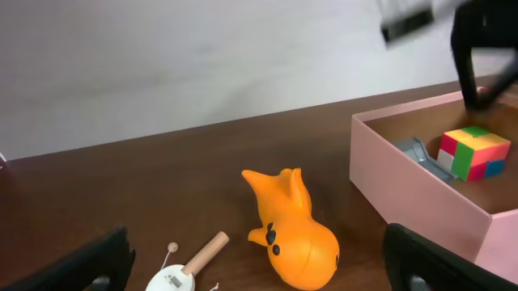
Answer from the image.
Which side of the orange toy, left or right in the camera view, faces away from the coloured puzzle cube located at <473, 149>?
Left.
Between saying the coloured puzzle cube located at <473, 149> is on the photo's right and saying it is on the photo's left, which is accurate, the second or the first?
The first.
